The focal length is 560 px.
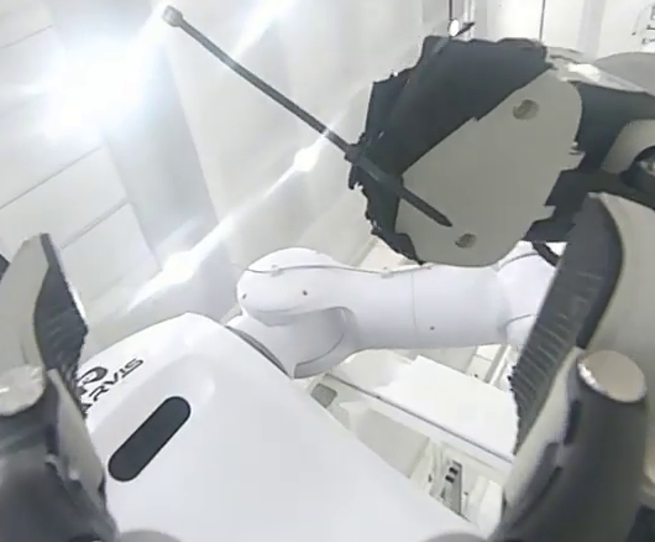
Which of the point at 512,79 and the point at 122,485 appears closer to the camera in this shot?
the point at 512,79

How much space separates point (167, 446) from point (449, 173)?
1.123ft

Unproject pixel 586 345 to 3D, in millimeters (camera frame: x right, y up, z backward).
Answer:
(40, -11, -88)

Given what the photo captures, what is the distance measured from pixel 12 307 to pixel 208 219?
531.2 centimetres

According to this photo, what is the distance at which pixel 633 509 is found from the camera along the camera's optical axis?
0.074 metres

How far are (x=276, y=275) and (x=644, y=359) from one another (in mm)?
542

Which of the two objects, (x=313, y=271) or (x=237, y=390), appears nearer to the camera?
(x=237, y=390)

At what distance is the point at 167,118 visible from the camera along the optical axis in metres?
4.644

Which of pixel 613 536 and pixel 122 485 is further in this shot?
pixel 122 485

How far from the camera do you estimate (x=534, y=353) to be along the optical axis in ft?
0.333

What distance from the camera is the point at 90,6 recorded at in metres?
3.888

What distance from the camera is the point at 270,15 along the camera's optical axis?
499.8 centimetres

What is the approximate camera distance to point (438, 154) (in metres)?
0.134

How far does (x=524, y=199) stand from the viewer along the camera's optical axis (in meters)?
0.147

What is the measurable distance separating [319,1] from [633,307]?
5.974 metres

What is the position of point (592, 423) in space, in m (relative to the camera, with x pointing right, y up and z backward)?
(0.035, -0.020, -0.078)

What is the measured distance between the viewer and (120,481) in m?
0.393

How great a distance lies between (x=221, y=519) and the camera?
1.248ft

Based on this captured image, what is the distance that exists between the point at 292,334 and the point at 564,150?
1.564 ft

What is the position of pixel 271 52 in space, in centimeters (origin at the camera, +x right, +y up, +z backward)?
(-55.9, 216.8, -516.0)

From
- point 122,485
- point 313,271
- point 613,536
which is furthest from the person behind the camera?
point 313,271

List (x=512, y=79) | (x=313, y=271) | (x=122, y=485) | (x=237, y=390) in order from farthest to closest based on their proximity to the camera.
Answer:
1. (x=313, y=271)
2. (x=237, y=390)
3. (x=122, y=485)
4. (x=512, y=79)

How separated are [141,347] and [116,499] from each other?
123 millimetres
